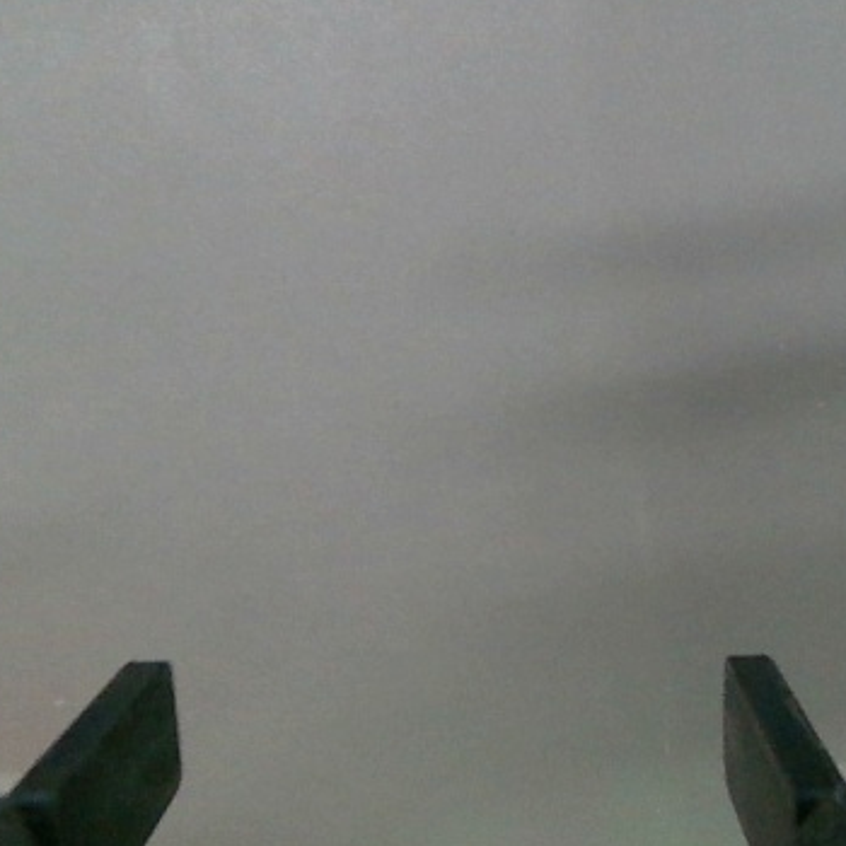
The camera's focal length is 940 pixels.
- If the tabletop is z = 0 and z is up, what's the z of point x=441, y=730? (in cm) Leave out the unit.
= 0.0
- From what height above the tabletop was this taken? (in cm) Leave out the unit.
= 49.7
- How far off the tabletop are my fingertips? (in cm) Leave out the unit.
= 36.0
